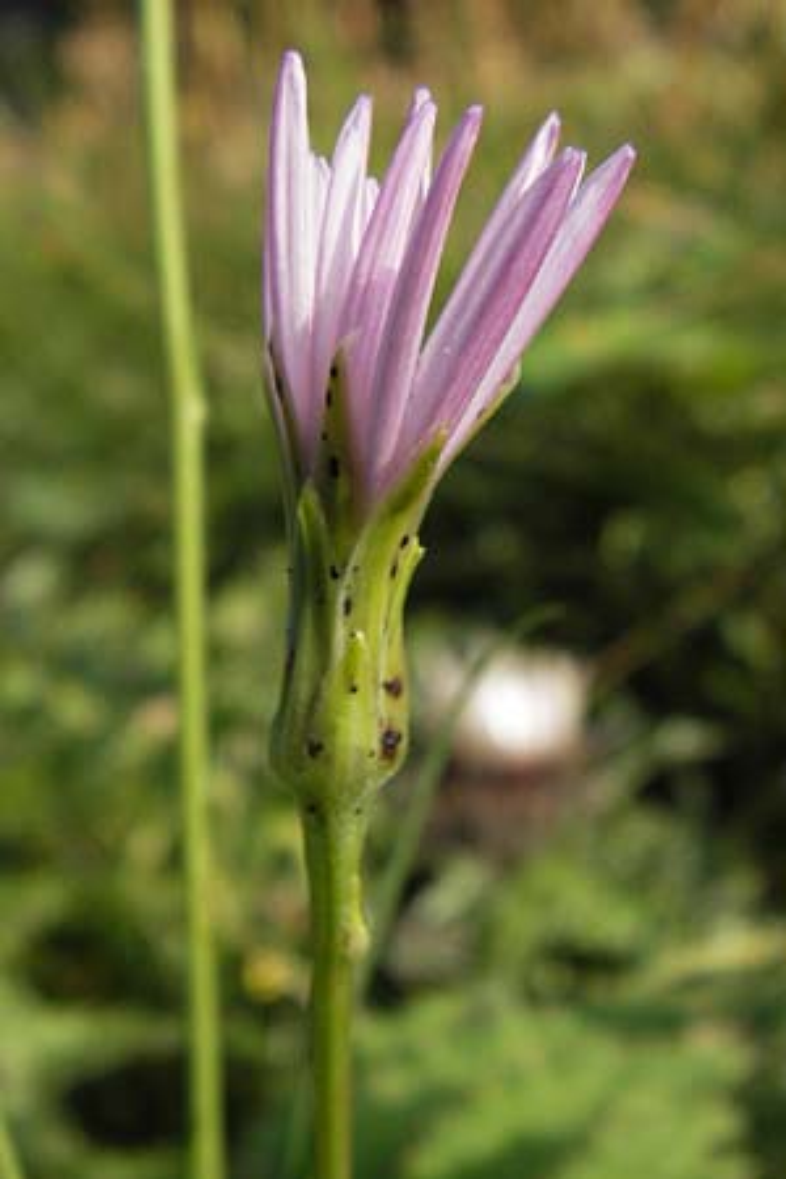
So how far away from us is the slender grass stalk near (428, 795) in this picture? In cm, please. 22.0 cm
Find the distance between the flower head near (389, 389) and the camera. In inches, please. 6.0 in
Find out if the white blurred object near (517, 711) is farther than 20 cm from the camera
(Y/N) Y
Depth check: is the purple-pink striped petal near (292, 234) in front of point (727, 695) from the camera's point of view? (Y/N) Y
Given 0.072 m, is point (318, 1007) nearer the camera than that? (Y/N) N
